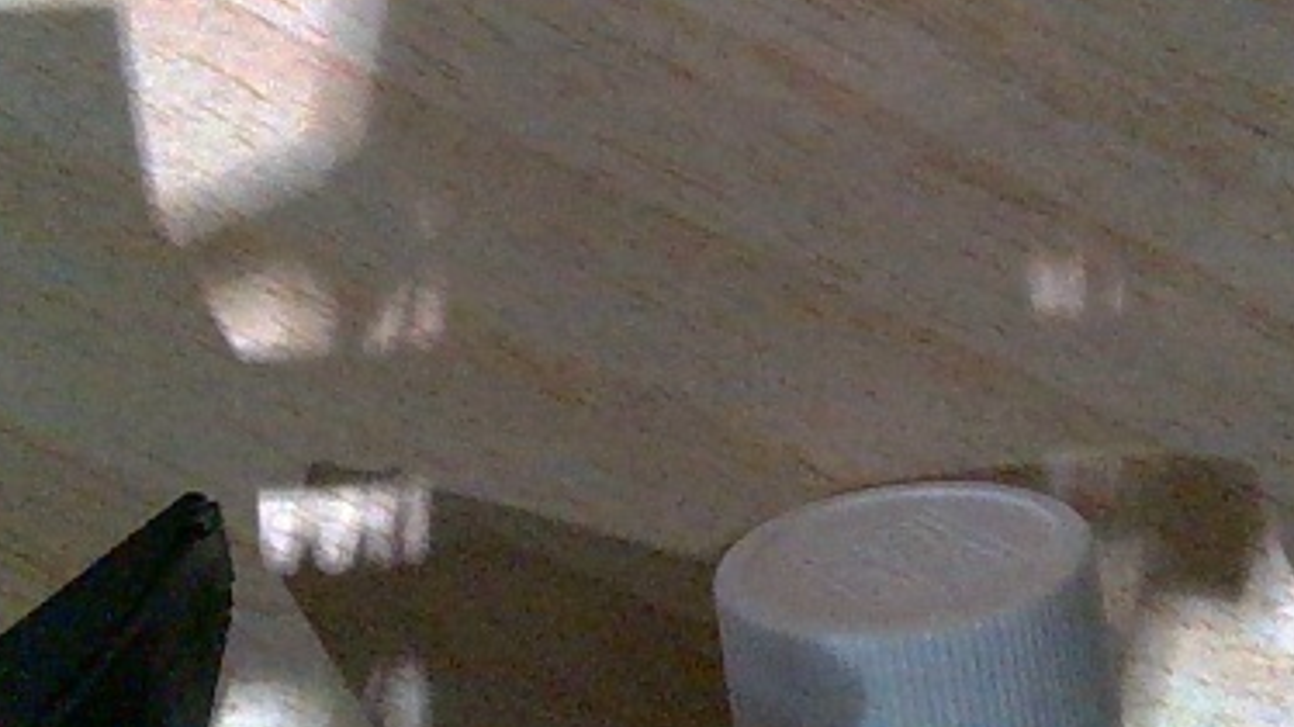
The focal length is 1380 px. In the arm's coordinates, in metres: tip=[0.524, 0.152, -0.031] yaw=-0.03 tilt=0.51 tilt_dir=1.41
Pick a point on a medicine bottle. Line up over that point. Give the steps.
Medicine bottle: pixel (915, 656)
Going straight down, the gripper lands at: (771, 542)
Offset right in the image: about 0.008 m
Offset up in the image: about -0.005 m
Image right, in the arm's axes = (cos(yaw), sin(yaw)) = (cos(-0.03), sin(-0.03)) = (1.000, -0.030)
Image up, in the arm's axes = (-sin(yaw), cos(yaw)) = (0.030, 1.000)
Move = offset right * image right + offset up * image up = 0.008 * (1.000, -0.030) + (-0.005) * (0.030, 1.000) = (0.008, -0.005) m
Target = tip + move = (0.524, 0.152) + (0.008, -0.005) = (0.532, 0.147) m
Distance to move = sqrt(0.008^2 + (-0.005)^2) = 0.009 m
Lined up already (within 0.02 m)? 0.009 < 0.02, so yes
